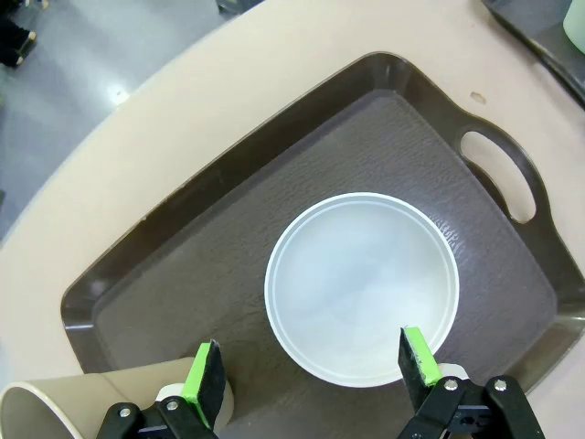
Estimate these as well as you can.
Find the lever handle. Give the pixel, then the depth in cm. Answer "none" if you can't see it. none
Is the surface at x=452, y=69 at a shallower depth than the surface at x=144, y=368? no
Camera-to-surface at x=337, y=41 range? 28.7 centimetres
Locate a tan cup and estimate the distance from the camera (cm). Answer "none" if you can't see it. x=37, y=412, 12.1 centimetres
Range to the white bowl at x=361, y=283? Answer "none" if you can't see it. 23.2 centimetres
